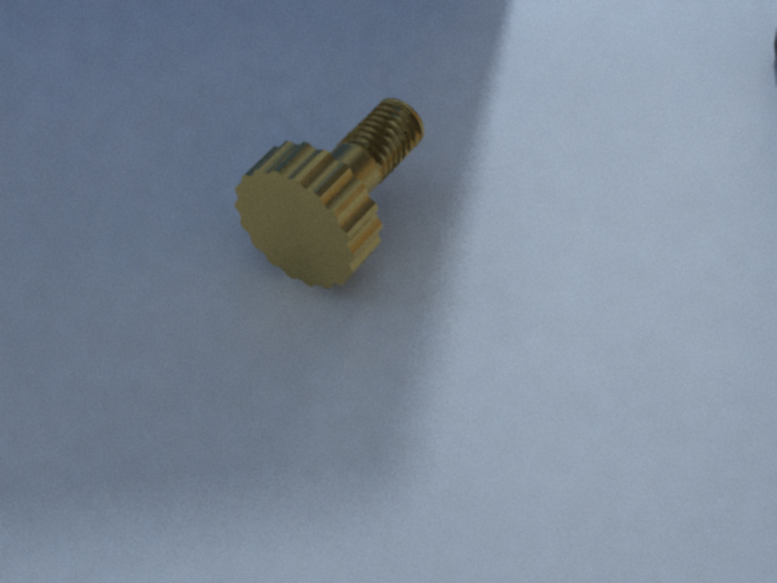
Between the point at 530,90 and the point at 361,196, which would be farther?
the point at 530,90

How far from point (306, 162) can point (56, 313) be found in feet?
0.259

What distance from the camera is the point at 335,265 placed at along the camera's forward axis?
0.465 meters

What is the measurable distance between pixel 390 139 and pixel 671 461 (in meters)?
0.116

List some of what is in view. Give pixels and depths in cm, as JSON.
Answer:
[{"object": "bolt", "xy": [325, 196], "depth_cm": 45.2}]

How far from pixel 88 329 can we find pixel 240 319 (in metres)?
0.040

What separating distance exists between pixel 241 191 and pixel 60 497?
9.4 centimetres

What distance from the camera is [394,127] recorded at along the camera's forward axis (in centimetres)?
48.4

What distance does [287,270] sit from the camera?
18.86 inches

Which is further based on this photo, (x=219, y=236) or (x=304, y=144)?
(x=219, y=236)

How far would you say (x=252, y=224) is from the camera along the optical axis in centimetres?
47.5

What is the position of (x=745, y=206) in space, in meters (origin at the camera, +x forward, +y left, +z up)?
(0.496, -0.099, 0.024)

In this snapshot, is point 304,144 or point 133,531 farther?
point 304,144

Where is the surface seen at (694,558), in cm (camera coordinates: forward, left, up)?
(41.6, -7.1, -6.2)

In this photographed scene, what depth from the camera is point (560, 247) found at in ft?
1.596

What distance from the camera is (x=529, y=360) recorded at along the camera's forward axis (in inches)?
18.05

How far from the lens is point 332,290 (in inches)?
18.79

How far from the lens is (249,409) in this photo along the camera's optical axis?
0.449m
